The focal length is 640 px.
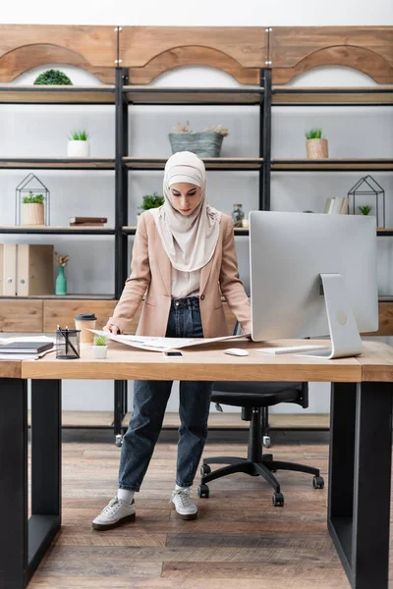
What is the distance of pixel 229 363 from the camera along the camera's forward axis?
6.16 ft

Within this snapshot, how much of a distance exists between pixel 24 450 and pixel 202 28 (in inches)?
109

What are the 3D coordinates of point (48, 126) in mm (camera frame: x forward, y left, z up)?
(4121, 950, 1083)

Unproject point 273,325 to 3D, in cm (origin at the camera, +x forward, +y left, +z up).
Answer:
(197, -24, -10)

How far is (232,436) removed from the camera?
12.8 feet

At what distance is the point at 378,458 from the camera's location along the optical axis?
195cm

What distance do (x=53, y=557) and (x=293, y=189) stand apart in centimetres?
268

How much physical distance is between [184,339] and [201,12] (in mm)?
2657

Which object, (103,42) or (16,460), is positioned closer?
(16,460)

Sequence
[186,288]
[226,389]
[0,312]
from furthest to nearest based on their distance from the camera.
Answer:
[0,312] → [226,389] → [186,288]

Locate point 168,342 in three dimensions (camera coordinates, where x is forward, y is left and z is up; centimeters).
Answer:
(216, 9, -16)

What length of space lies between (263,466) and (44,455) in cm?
106

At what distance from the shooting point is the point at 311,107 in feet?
13.4

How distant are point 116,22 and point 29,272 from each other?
1683 millimetres

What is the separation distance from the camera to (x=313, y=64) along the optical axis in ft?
13.2

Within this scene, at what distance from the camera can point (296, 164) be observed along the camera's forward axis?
151 inches

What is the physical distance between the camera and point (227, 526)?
2.54m

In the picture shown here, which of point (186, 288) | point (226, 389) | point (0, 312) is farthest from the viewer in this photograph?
point (0, 312)

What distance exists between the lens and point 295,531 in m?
2.50

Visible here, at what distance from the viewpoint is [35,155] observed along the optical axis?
4.11m

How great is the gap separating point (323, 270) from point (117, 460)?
1.89 metres

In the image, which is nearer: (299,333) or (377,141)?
(299,333)

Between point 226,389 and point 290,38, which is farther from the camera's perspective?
point 290,38
